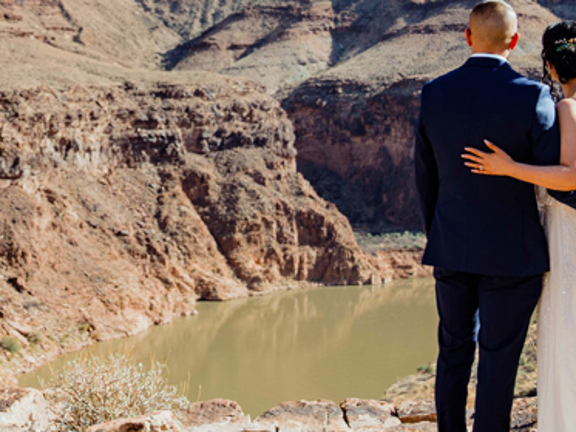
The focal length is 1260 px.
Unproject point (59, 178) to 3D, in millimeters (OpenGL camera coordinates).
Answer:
(-9380, 1535, -51004)

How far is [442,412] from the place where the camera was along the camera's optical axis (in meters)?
7.31

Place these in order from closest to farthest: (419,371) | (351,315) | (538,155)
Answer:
1. (538,155)
2. (419,371)
3. (351,315)

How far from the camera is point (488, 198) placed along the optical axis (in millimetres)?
6902

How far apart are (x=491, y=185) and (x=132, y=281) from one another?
42.8 m

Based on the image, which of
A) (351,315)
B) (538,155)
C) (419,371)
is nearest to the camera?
(538,155)

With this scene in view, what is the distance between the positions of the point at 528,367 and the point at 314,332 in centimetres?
1789

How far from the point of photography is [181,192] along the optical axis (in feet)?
190

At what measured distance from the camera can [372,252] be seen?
2619 inches

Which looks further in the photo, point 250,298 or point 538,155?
point 250,298

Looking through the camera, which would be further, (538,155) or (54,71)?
(54,71)

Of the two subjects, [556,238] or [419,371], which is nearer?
[556,238]

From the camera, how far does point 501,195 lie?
6888 millimetres

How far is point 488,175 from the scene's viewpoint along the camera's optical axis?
6.89m

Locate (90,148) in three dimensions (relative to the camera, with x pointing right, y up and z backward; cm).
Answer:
(-862, 291, -5423)

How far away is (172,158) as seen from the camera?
194 ft

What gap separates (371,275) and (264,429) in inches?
2006

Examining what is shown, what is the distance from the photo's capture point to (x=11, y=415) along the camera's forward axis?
11.8 metres

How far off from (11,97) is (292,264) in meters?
17.0

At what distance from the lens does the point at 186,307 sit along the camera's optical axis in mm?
51208

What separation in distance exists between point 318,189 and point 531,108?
7367 centimetres

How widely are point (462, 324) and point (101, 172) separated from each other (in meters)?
48.5

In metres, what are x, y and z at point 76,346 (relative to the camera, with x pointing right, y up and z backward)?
(-7.03, -4.34, -41.63)
